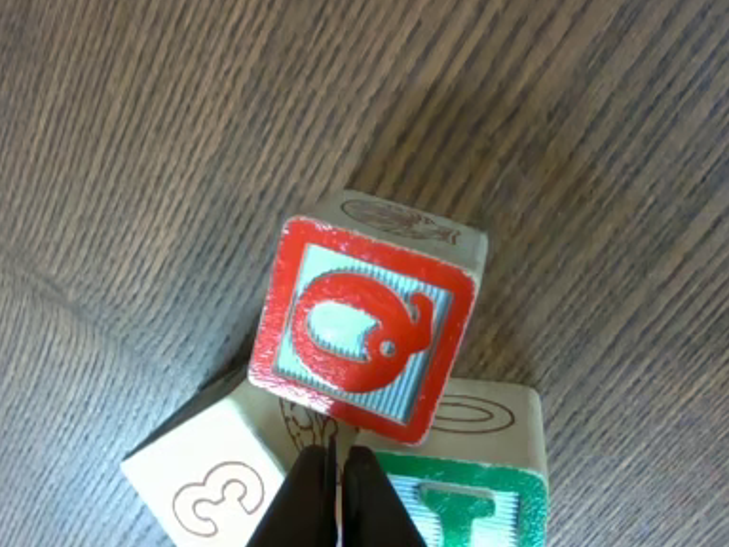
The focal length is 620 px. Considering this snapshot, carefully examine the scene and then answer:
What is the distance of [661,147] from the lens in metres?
0.10

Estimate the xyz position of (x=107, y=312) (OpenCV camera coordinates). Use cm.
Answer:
(-5.9, 0.9, 13.9)

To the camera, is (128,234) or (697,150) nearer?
(697,150)

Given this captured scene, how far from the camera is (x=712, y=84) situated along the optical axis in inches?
3.95

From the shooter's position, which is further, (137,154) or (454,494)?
(137,154)

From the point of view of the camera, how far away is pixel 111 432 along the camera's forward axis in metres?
0.15

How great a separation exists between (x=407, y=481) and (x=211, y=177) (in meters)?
0.07

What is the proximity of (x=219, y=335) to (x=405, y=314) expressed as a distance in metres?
0.06

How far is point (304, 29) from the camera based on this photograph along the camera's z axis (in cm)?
11.2

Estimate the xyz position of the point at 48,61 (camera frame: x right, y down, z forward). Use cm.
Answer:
(-6.7, -4.5, 12.6)

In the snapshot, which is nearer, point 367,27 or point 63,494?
point 367,27

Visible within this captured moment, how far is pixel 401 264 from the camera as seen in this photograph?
88 mm

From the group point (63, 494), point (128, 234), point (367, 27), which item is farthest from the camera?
point (63, 494)

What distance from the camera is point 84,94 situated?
0.413ft

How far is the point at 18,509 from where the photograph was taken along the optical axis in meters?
0.16

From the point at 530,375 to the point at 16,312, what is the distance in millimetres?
119

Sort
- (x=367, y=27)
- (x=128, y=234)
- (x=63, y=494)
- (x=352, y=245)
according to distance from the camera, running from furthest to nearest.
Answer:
(x=63, y=494) > (x=128, y=234) > (x=367, y=27) > (x=352, y=245)

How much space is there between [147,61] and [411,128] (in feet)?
0.18

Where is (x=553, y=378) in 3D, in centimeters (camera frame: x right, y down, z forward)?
(3.6, 2.0, 11.9)

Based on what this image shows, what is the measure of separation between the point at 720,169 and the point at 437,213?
0.05 metres

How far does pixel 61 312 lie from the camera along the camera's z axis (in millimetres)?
142

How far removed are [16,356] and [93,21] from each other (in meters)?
0.08

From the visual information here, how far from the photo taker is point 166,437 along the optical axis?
10.6 centimetres
